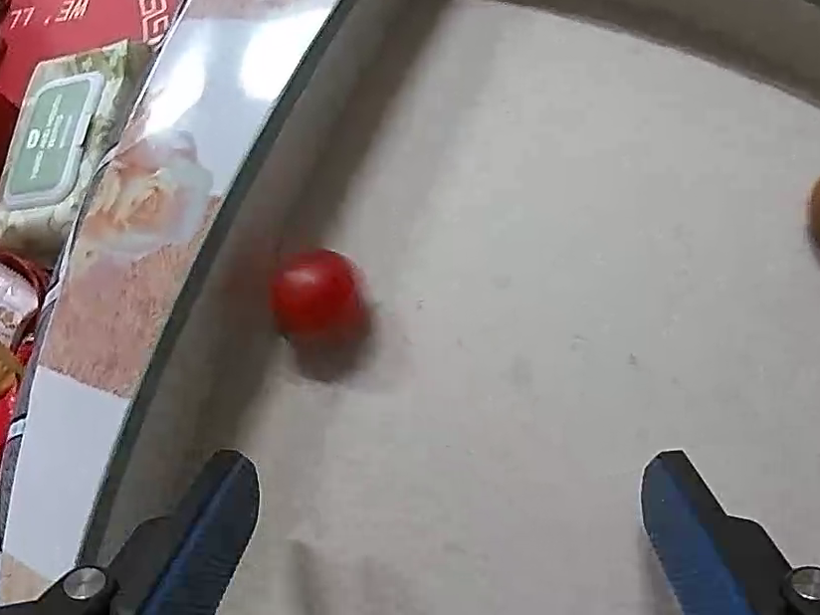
<question>On screen, must the red cherry tomato at 312,287 move down or up to reach the white tray at 561,125?</question>
<answer>Up</answer>
<question>Does the red cherry tomato at 312,287 have a width larger than 0.39 inches?</question>
<answer>Yes</answer>
<question>Which horizontal direction in the frame leads the white tray at 561,125 to the red cherry tomato at 312,287?</question>
<answer>Left</answer>
